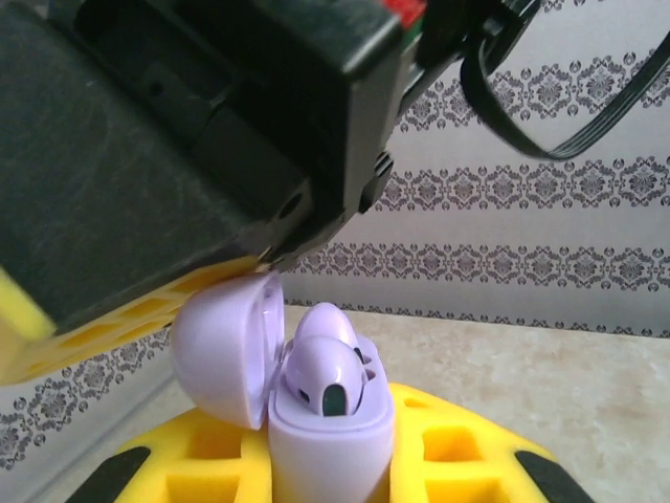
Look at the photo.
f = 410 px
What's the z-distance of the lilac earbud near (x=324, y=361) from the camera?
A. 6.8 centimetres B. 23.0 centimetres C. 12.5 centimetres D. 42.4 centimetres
A. 6.8 centimetres

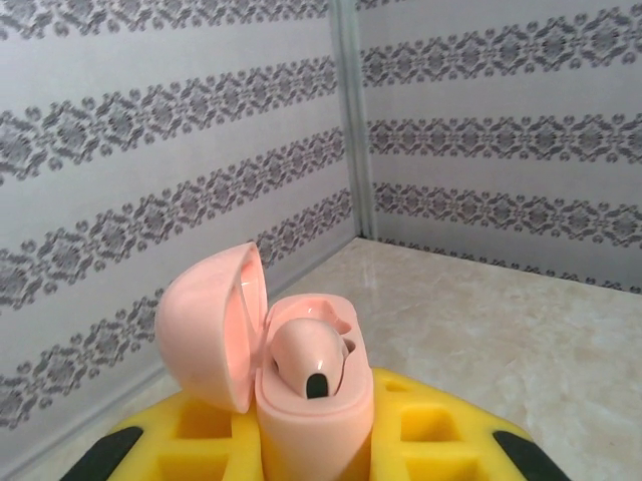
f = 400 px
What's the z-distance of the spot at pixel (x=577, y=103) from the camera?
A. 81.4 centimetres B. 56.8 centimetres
B. 56.8 centimetres

